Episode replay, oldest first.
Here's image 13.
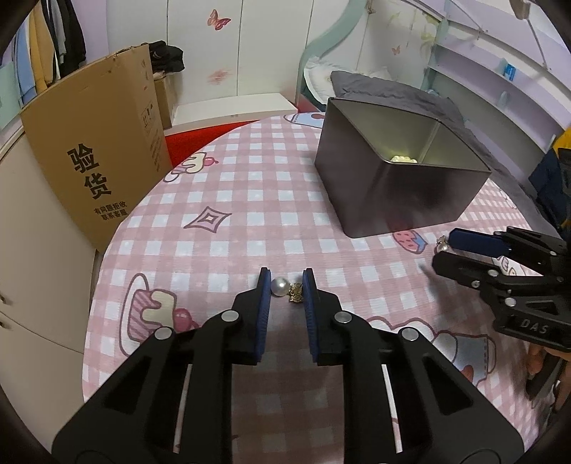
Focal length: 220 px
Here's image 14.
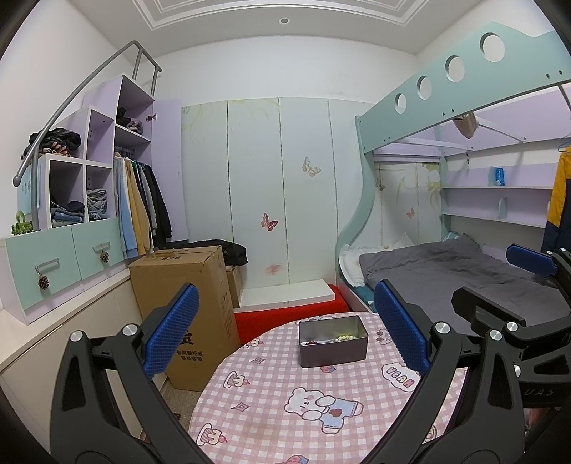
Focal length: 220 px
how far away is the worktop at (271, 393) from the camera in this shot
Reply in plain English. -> That's 12.5 in.
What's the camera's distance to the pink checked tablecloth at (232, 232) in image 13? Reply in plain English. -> Estimated at 5.8 in.
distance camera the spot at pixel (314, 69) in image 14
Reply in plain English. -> I'd say 61.0 in.
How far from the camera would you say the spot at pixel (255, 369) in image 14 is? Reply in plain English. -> Around 15.3 in.
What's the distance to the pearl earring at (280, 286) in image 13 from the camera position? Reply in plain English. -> I'd estimate 4.8 in.
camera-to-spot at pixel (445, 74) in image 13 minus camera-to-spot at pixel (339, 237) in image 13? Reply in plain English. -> About 37.1 in.
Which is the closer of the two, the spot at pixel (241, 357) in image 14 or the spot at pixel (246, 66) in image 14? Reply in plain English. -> The spot at pixel (241, 357) in image 14 sits closer.
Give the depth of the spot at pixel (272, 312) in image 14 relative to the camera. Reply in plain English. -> 51.2 in from the camera.
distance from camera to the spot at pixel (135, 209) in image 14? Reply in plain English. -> About 40.1 in from the camera.
